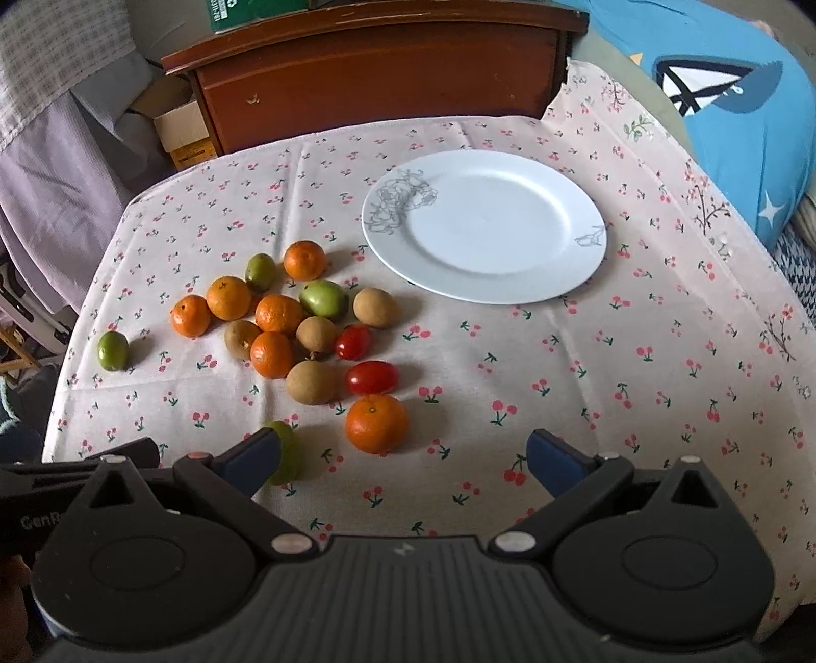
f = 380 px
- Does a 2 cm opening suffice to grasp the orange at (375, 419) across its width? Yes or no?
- no
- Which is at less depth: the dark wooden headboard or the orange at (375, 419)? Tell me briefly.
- The orange is in front.
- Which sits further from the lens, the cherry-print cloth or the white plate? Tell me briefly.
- I think the white plate.
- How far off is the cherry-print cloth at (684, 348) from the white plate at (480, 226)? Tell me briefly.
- ~19.2 cm
